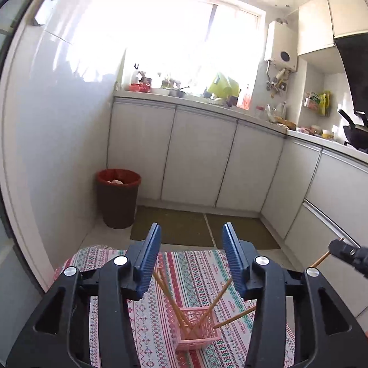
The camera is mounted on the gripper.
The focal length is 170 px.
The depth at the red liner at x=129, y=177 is 1.038 m.
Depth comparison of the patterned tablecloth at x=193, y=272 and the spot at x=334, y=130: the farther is the spot at x=334, y=130.
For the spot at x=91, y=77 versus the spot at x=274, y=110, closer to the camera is the spot at x=91, y=77.
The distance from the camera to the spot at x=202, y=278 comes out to 0.448 m.
